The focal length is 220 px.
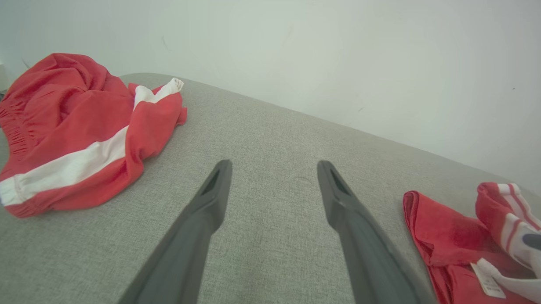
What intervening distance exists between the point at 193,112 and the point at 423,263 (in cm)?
35.1

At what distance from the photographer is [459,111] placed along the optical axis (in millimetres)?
626

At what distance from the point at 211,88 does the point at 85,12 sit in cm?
47.3

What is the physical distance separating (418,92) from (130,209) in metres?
0.731

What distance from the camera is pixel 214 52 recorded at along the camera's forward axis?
1.935ft

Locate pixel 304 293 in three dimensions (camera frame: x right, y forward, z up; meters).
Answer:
(0.028, 0.166, -0.115)

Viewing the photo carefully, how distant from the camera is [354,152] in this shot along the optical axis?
357 millimetres

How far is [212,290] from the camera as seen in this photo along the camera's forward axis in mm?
152

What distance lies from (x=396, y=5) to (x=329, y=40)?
169 millimetres

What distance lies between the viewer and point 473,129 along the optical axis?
25.55 inches

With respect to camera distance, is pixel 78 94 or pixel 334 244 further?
pixel 78 94

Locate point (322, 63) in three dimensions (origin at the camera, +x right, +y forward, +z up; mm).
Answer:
(143, 588, 243)

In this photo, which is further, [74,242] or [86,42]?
[86,42]

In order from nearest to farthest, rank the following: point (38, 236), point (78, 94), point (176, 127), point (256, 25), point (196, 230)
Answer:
point (196, 230) → point (38, 236) → point (78, 94) → point (176, 127) → point (256, 25)

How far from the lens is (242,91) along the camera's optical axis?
64.0cm

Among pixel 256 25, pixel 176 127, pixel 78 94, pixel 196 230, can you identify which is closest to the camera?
pixel 196 230

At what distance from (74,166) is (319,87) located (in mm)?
582

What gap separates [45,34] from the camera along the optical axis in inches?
23.16

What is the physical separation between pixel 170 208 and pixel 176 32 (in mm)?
558

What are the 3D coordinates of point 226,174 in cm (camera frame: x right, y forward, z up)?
(-2.0, 9.8, -1.0)

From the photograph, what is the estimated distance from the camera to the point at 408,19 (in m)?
0.524

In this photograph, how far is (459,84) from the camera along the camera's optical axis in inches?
23.19

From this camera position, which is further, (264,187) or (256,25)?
(256,25)
